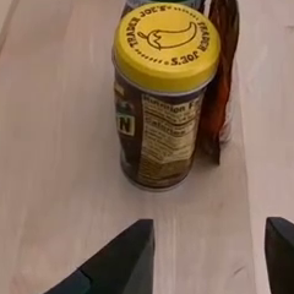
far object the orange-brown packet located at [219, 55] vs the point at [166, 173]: The point at [166, 173]
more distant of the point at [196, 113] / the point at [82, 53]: The point at [82, 53]
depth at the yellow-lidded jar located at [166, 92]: 0.176 m
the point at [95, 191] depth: 0.254 m
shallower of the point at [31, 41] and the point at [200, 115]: The point at [200, 115]
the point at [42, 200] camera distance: 0.250 m
